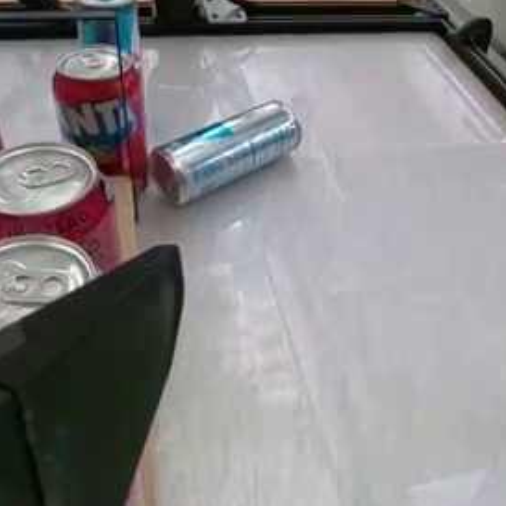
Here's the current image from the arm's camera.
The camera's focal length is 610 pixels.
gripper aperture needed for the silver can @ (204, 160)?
About 0.049 metres
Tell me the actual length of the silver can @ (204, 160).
About 0.140 metres
